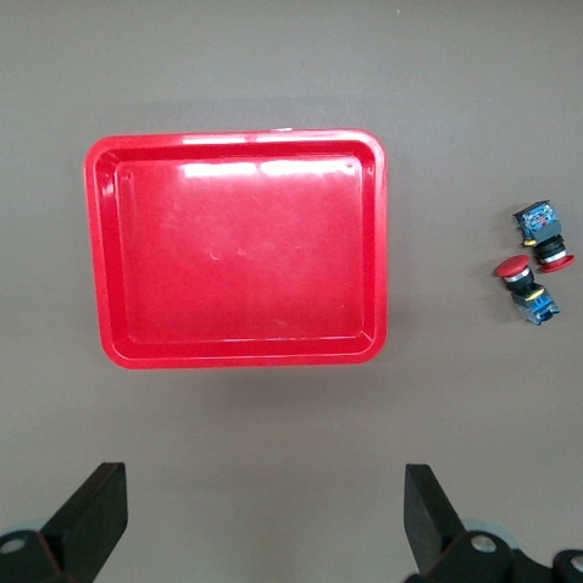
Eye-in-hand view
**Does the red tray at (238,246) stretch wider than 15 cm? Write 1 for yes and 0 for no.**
1

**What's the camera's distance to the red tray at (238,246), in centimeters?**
55.5

